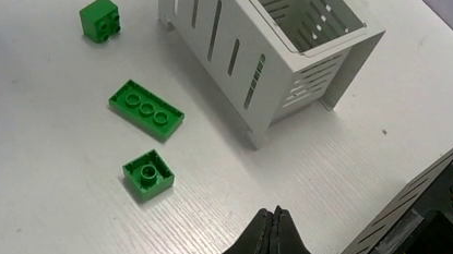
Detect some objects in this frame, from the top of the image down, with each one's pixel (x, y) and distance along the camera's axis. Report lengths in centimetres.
- green toy brick: [132, 101], 40.9 cm
- green toy brick: [147, 176], 38.3 cm

